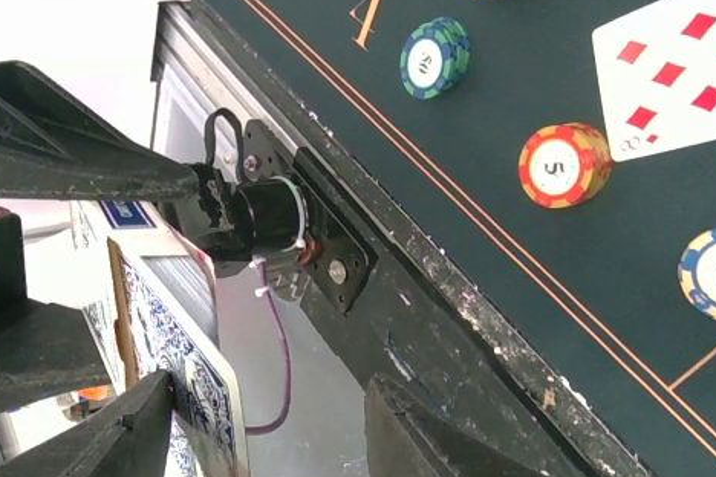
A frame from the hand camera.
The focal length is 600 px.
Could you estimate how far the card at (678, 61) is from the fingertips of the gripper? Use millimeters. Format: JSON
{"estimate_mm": 241}

